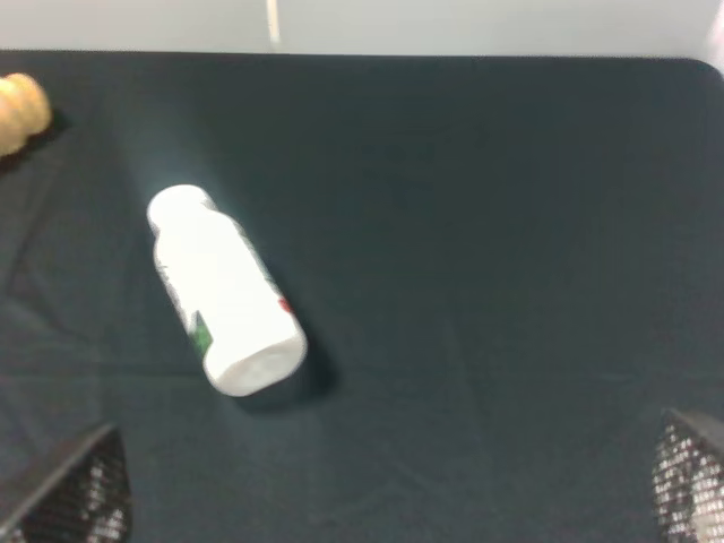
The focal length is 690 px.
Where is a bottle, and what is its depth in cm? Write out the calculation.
Position in the image: (244, 333)
Edge pixels: (175, 307), (262, 266)
Size in the image = √((262 - 175)² + (307 - 266)²) = 96 px
Physical size ≈ 5.6 cm
Distance = focal length · physical size / size in the image = 690 · 5.6 / 96 = 40.2 cm
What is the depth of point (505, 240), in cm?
47.5
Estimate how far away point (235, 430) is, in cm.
37.6
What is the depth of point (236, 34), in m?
0.62
